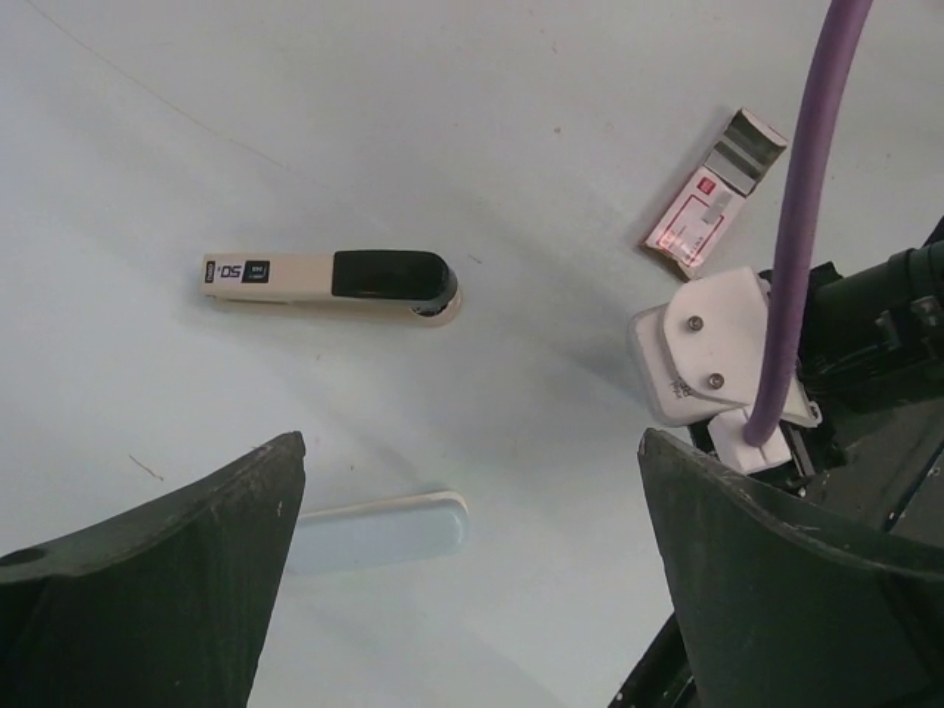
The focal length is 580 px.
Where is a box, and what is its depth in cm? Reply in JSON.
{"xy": [686, 235], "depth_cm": 36.7}
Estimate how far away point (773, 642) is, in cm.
8.6
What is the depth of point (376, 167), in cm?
36.8
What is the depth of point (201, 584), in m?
0.10
